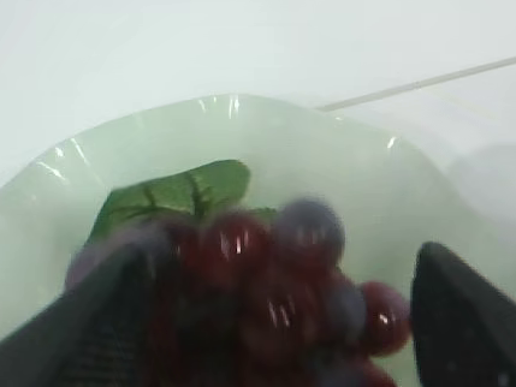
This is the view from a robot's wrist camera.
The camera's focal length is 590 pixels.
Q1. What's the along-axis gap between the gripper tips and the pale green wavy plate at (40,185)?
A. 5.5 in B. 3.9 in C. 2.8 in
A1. B

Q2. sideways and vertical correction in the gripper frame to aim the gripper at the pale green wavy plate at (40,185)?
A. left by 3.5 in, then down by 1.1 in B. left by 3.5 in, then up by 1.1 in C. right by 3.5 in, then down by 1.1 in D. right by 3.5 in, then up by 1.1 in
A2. A

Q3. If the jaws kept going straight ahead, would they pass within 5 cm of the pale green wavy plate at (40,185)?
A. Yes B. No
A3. B

